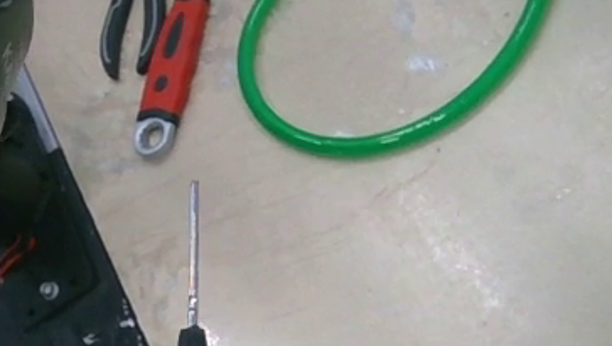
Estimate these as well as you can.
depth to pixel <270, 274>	464 mm
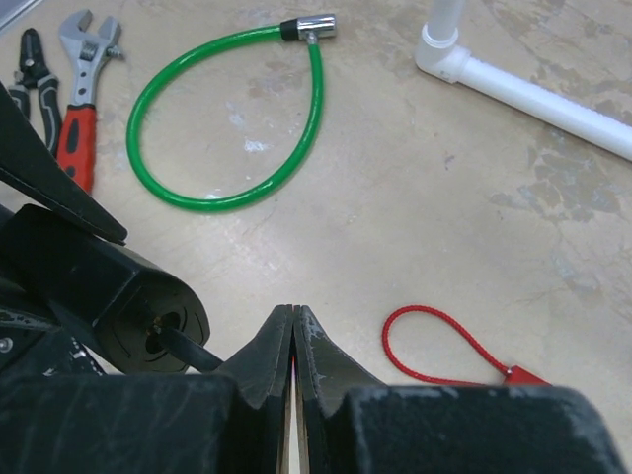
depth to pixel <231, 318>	386 mm
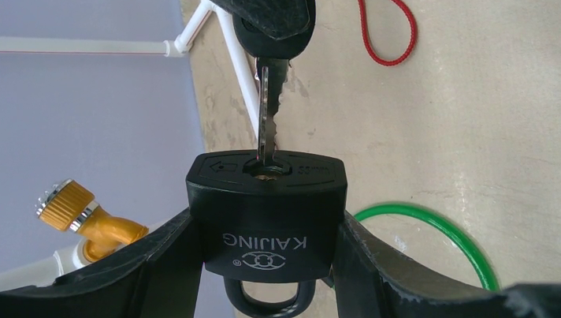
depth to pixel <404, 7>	355 mm
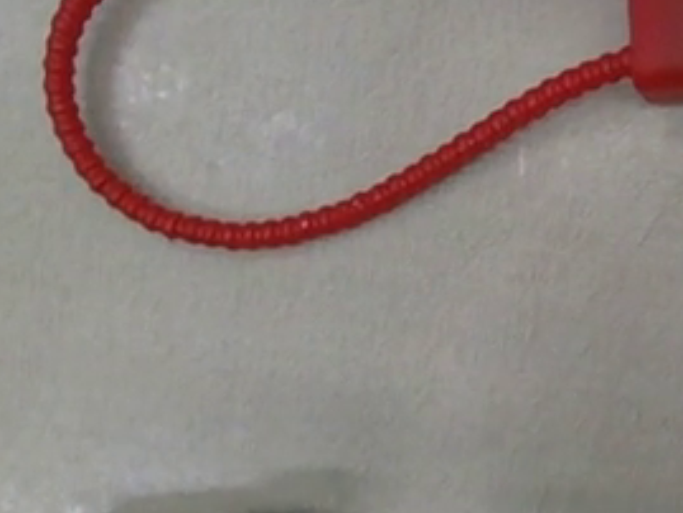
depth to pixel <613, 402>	201 mm
